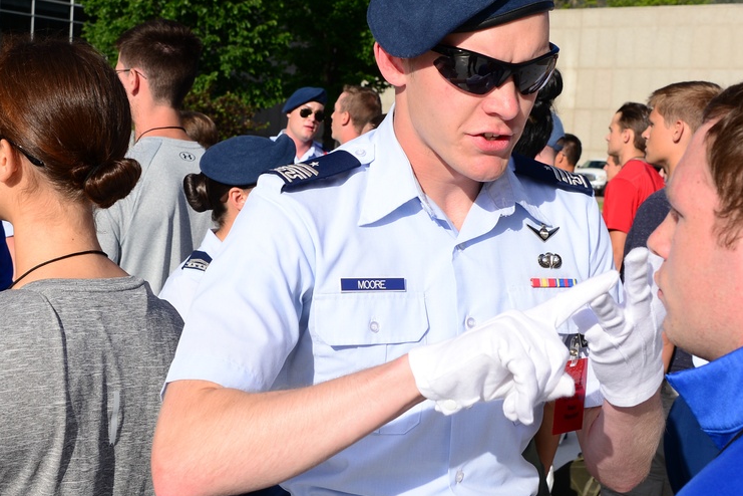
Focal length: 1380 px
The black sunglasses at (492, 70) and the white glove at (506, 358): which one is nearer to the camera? white glove
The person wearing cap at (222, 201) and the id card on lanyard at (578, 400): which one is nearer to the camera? id card on lanyard
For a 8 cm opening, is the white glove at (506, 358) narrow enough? No.
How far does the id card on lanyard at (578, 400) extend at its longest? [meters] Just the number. 0.127
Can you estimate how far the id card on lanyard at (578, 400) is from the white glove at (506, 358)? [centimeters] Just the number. 38.8
